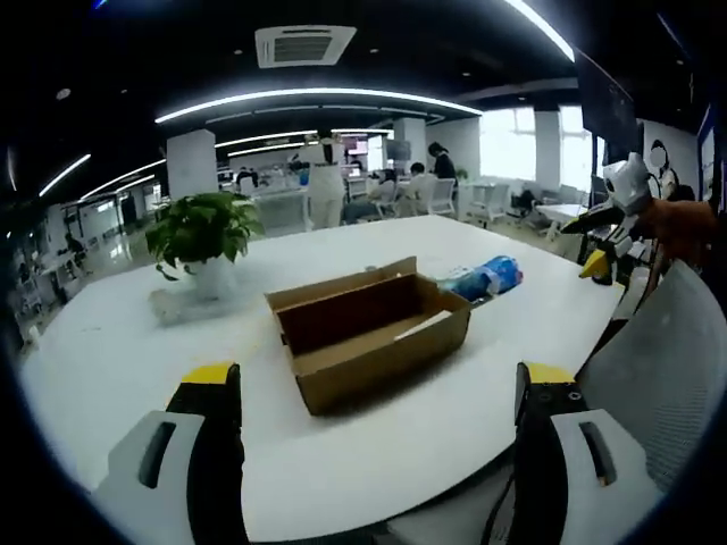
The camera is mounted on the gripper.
> What's the camera's distance to the spot at column 352, row 328, in centimetres?
44.8 centimeters.
> What's the camera's distance to the potted plant at column 205, row 233, in centimetres?
46.7 centimeters.
> What's the camera's distance to the spot at column 244, row 359, in centimetres?
37.6 centimeters.
> What's the camera's distance to the blue soft pack at column 483, row 278, in centimetres?
53.5 centimeters.
> What's the camera's distance to the open brown cardboard shoe box at column 369, row 335, in centimetres?
44.2 centimeters.
> What's the camera's distance to the spot at column 295, row 137, in centimetres?
569.3 centimeters.
> Compared with the spot at column 512, row 107, is the spot at column 477, row 136 closer to the camera? Answer yes or no.
No.
> At what distance from the camera does the spot at column 235, row 100 appear, in centimetres?
296.0 centimeters.
